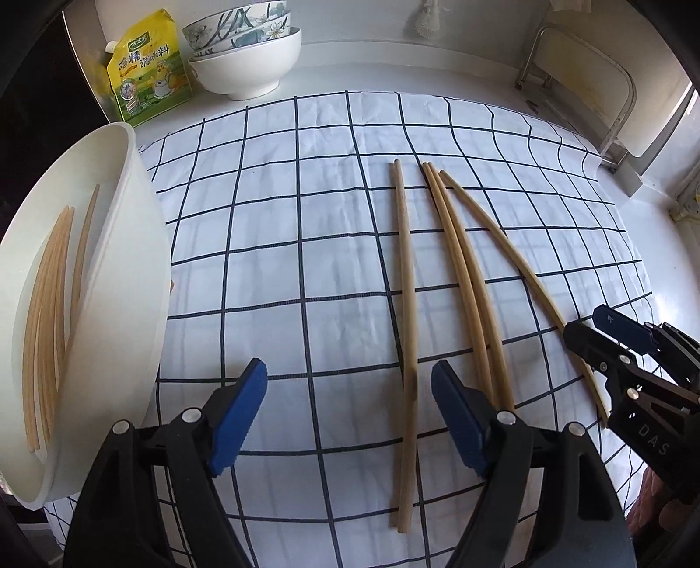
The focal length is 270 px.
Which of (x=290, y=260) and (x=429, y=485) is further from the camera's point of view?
(x=290, y=260)

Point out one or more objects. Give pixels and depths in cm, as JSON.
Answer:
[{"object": "cloth", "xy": [272, 244], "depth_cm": 15.7}]

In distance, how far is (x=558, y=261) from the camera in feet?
0.517

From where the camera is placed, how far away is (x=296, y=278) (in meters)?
0.148

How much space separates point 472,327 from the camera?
0.135m

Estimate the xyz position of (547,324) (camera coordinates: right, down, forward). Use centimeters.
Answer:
(12.9, 2.0, 13.9)

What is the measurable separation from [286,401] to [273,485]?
0.152 ft

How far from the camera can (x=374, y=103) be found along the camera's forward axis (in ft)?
0.643

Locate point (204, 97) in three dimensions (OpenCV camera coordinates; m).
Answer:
(-0.204, -0.275, 0.259)

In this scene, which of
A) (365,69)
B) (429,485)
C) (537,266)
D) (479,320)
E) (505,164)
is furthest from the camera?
(365,69)

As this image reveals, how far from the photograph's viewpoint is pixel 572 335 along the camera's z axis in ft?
0.388

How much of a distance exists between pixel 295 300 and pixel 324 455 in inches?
3.23

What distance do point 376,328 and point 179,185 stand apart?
197mm

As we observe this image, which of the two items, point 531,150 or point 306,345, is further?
point 531,150

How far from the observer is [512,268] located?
0.154 meters

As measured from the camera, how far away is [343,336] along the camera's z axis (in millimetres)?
135

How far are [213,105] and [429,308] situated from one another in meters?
0.341

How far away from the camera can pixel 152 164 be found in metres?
0.190
